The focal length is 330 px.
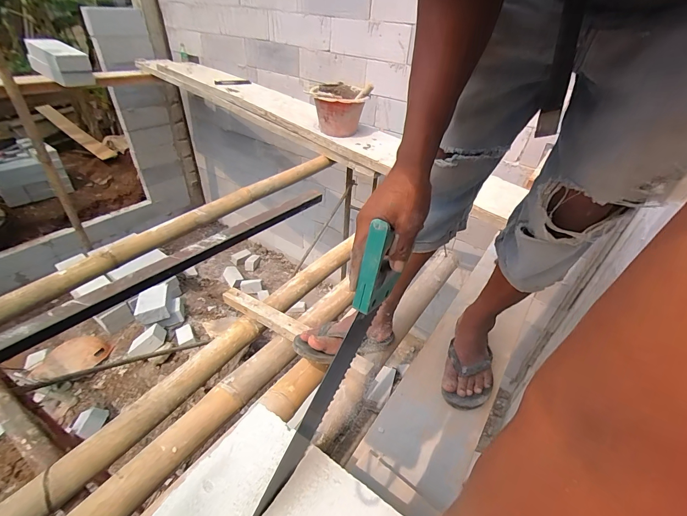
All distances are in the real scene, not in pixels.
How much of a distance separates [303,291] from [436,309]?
0.580m

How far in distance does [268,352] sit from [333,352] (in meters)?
0.197

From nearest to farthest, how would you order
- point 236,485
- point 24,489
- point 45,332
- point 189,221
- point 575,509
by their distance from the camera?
1. point 575,509
2. point 236,485
3. point 24,489
4. point 45,332
5. point 189,221

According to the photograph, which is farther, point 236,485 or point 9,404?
point 9,404

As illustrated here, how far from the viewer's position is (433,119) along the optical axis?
1.191ft

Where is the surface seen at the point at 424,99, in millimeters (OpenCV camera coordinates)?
(90, -176, 364)

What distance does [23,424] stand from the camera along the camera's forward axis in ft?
2.384

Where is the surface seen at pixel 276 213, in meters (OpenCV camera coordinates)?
(-0.286, -0.189, 1.399)

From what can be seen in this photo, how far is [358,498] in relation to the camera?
404 mm

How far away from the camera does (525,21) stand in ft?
1.312

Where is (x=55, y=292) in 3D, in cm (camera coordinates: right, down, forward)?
(-89.3, 10.8, 101.5)

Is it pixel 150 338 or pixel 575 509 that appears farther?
pixel 150 338

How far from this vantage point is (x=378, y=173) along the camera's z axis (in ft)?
5.371

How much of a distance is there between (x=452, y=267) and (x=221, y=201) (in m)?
0.941

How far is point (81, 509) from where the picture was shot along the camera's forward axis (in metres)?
0.536

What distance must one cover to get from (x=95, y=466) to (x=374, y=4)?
2.590m

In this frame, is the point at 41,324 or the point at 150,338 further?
the point at 150,338

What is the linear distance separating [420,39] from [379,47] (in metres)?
2.157

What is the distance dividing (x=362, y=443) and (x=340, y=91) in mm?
1786

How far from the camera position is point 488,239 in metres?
1.291

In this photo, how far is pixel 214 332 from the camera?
2.573 m

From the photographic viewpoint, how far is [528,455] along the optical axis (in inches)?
6.35

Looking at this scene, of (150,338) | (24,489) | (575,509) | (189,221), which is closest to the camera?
(575,509)
